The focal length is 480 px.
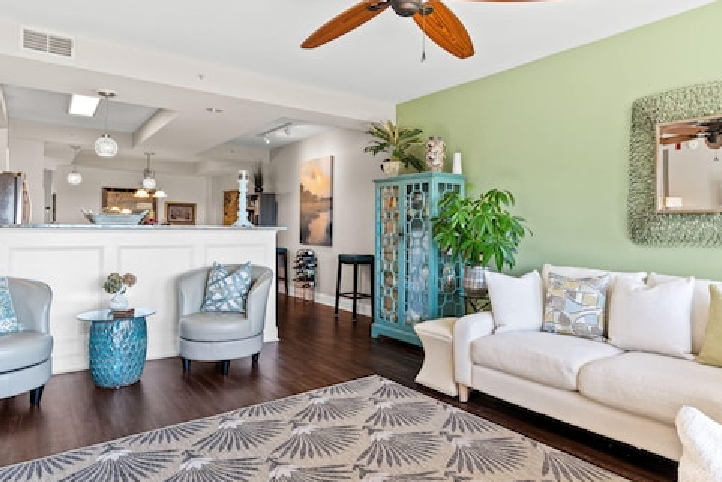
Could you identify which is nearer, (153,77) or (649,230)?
(649,230)

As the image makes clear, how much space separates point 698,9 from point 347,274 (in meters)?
5.02

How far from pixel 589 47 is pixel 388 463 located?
3.27m

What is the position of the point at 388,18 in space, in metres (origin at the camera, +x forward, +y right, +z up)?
(3.26, 0.19, 1.54)

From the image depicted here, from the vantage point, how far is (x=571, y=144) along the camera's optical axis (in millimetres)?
3684

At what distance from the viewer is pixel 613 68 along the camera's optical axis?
3.37 metres

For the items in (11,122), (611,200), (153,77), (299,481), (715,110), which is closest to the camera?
(299,481)

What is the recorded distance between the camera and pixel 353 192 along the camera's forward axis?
263 inches

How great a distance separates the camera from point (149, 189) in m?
9.76

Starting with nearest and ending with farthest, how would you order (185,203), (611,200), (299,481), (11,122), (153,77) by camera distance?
(299,481) < (611,200) < (153,77) < (11,122) < (185,203)

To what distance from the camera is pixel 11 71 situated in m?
3.96

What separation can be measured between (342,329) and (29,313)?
2953mm

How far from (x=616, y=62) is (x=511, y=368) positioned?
2.37 metres

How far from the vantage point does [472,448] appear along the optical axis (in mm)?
2556

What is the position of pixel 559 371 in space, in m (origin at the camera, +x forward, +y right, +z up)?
(2.62, 1.12, -0.73)

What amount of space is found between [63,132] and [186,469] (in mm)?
7075

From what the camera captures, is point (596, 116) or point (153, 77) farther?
point (153, 77)

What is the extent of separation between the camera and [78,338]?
420 cm

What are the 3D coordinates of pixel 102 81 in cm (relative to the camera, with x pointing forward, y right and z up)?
(418, -214, 134)

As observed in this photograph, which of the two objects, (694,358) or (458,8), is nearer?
(694,358)

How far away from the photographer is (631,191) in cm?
328

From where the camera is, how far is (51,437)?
285 cm

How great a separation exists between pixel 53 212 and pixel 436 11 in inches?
427
